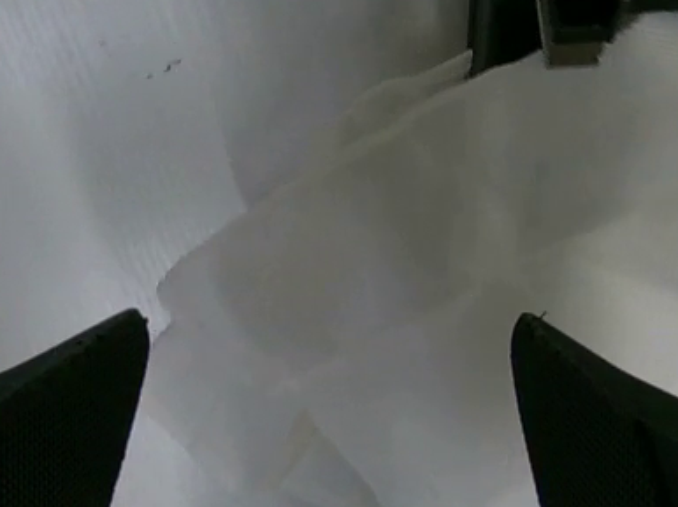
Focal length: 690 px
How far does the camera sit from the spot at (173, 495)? 0.281 meters
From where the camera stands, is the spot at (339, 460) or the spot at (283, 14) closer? The spot at (283, 14)
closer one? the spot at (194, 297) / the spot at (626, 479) The spot at (626, 479)
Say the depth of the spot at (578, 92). 0.180 meters
